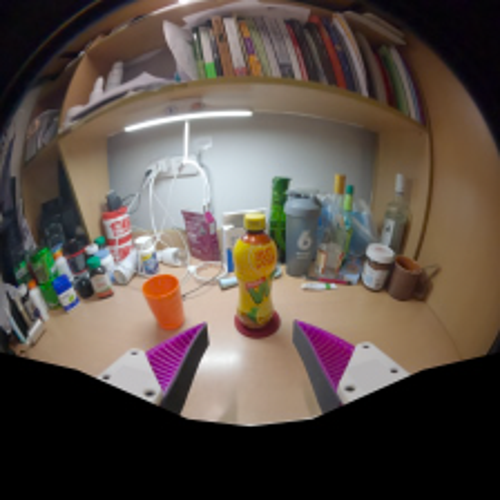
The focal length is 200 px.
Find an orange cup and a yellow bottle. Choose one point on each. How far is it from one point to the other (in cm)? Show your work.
Orange cup: at (168, 309), depth ~ 31.7 cm
Yellow bottle: at (255, 255), depth ~ 26.5 cm
Gap in the image plane ~ 18.3 cm
Depth gap = 31.7 - 26.5 = 5.2 cm
Distance = sqrt(gap in the image plane**2 + depth gap**2) = sqrt(18.3**2 + 5.2**2) = 19.0 cm
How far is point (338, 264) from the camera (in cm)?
48.4
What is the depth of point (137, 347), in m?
0.291
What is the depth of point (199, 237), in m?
0.568
